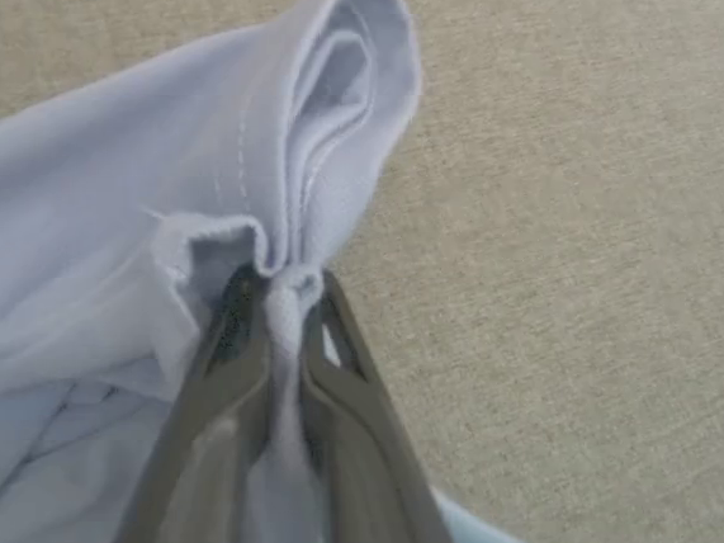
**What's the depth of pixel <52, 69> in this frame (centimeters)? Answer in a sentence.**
The range from the camera to pixel <52, 69> is 15.9cm.

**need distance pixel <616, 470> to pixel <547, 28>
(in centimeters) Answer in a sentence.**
The Euclidean distance from pixel <616, 470> to pixel <547, 28> measures 14.0cm.

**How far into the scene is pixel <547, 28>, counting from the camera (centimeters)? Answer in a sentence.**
From the lens, pixel <547, 28> is about 21.9cm away.

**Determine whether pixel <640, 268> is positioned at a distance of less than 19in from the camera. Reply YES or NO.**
YES.

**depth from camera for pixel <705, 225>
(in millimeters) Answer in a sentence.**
Pixel <705, 225> has a depth from the camera of 214mm.

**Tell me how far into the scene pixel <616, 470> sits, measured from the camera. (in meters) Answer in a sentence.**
From the lens, pixel <616, 470> is about 0.185m away.

